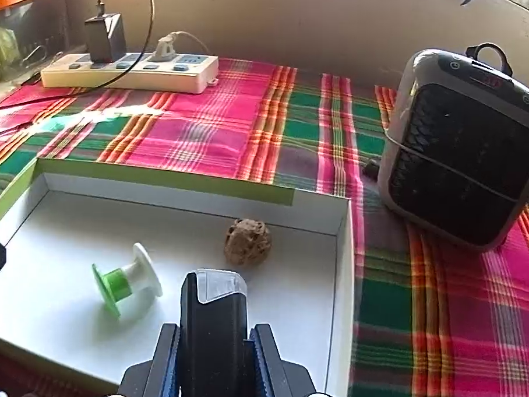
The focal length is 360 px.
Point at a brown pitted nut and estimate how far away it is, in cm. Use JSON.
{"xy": [248, 241], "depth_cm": 20.8}
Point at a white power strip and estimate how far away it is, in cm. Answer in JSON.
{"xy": [190, 73], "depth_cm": 38.5}
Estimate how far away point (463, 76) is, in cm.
16.1
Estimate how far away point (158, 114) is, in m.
0.36
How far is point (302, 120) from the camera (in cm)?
35.5
